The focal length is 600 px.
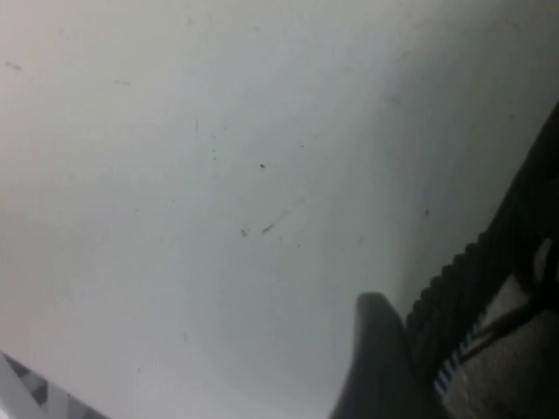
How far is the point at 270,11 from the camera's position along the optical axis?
24.7 centimetres

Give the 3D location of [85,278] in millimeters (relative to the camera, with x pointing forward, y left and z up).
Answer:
(292, 95, -34)

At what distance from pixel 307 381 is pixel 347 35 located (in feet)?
0.484

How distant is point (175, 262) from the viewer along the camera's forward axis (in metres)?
0.275

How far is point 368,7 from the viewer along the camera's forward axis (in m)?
0.235

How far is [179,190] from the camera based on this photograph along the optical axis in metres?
0.269

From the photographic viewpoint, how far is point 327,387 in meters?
0.260

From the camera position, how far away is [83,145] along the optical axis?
0.282m

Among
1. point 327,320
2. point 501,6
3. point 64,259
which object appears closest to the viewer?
point 501,6

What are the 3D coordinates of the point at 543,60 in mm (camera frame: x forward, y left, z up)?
(218, -94, 53)

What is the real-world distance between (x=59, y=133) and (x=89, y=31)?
0.050 m

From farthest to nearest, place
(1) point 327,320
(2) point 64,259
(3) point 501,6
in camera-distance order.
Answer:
(2) point 64,259 > (1) point 327,320 > (3) point 501,6

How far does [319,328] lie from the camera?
0.258 meters

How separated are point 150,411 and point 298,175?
0.140 metres

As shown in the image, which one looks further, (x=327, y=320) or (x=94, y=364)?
(x=94, y=364)

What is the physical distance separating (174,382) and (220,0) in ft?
0.575

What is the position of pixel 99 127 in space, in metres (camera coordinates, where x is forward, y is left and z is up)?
(0.278, 0.083, 0.038)

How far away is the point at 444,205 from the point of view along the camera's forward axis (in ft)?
0.770

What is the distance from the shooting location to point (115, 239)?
28.3cm

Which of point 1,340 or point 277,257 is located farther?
point 1,340

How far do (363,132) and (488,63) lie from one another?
0.168 feet

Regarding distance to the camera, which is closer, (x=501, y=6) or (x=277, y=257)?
(x=501, y=6)

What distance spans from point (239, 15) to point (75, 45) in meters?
0.081
